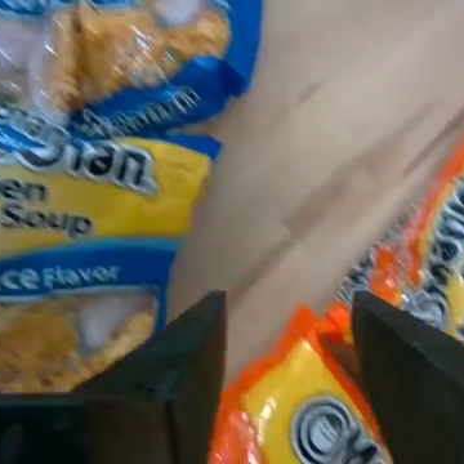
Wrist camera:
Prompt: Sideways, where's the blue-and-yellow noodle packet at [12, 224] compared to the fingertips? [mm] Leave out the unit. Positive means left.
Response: +85

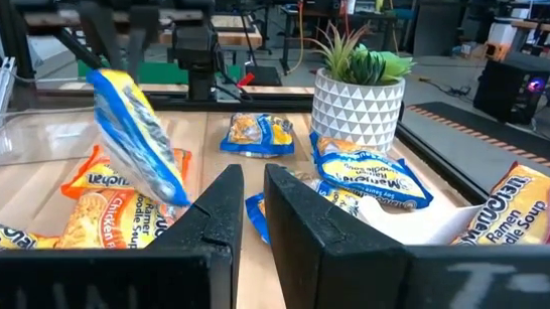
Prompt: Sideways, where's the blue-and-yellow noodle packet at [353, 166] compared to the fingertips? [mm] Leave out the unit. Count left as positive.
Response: -152

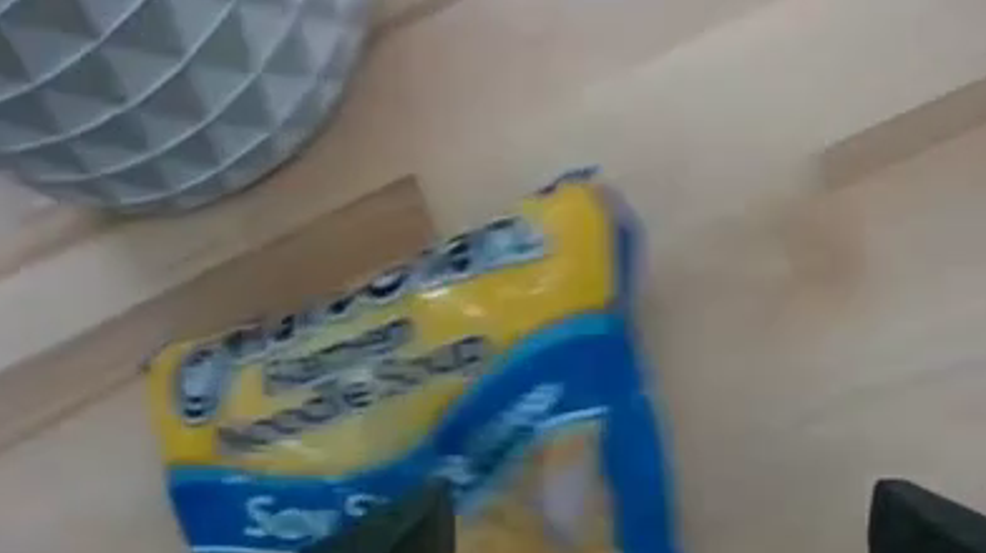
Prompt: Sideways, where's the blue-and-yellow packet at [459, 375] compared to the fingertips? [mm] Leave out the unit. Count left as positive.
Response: +38

